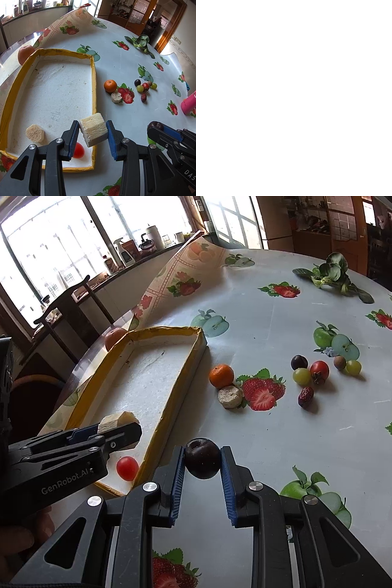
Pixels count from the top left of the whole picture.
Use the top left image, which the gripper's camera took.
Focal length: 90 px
Width of the pale round slice at (116, 97) greater than 50 millimeters? Format: JSON
=> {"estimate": false}
Now find how far the pale round slice at (116, 97) is from the date at (143, 97). Use mm. Roughly is fine. Format: JSON
=> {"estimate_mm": 100}
From where this photo was taken, how far away is the date at (143, 97)? Use mm. Roughly is fine. Format: JSON
=> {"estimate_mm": 257}
